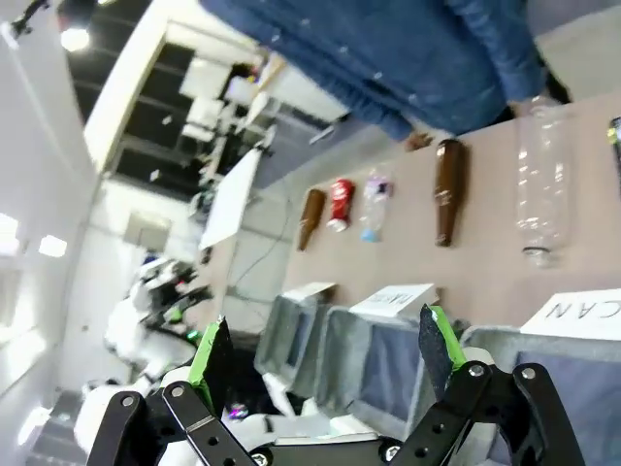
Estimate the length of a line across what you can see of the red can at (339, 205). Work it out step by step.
Real span ≈ 12.6 cm
Edge pixels: (336, 230), (344, 178)
Span in the image = sqrt((344 - 336)^2 + (230 - 178)^2) = 53 px
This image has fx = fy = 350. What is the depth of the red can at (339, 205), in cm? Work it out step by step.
Distance = focal length * real span / span in the image = 350 * 12.6 / 53 = 83.2 cm
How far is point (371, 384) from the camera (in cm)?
61.2
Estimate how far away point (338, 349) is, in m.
0.666
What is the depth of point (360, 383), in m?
0.633
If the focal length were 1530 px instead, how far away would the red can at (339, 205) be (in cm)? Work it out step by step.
Distance = focal length * real span / span in the image = 1530 * 12.6 / 53 = 363.7 cm
